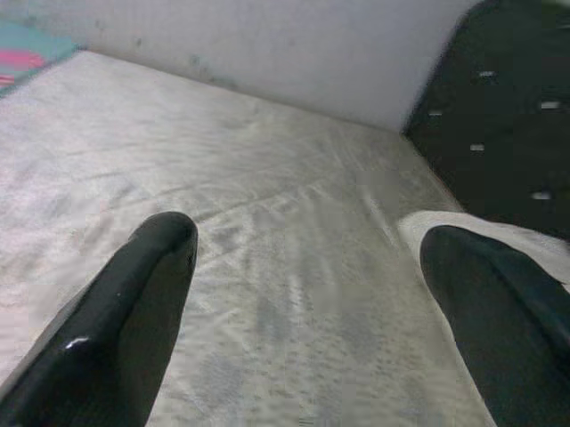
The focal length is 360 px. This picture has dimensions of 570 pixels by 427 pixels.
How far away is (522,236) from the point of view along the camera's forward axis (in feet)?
2.39

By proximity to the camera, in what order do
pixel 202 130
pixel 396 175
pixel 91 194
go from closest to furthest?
pixel 91 194
pixel 202 130
pixel 396 175

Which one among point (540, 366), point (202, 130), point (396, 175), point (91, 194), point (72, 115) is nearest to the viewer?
point (540, 366)

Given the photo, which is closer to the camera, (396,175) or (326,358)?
(326,358)

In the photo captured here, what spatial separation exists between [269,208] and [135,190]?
10.86 inches

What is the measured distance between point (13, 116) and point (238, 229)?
0.56 meters

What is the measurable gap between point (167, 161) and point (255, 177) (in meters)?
0.20

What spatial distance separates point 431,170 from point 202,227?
0.89m

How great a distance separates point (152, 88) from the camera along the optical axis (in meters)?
1.11

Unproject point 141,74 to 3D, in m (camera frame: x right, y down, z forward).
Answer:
(-0.482, -0.451, 1.165)

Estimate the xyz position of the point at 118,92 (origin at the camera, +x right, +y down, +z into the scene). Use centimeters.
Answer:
(-48.5, -34.0, 101.5)

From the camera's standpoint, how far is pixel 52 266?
20.54 inches

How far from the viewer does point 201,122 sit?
103.0cm

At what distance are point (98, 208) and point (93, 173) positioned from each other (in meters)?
0.11

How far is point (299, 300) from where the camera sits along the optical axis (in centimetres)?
61.9

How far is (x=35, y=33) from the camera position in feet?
3.72

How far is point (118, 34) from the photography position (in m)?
1.19

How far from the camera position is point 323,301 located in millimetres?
636

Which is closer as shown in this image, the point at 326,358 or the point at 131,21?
the point at 326,358

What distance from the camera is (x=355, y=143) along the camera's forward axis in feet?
4.11

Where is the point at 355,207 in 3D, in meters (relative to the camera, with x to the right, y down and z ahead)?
(0.167, -0.015, 0.922)

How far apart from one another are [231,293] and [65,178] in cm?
39.1

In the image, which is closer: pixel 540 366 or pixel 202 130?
pixel 540 366
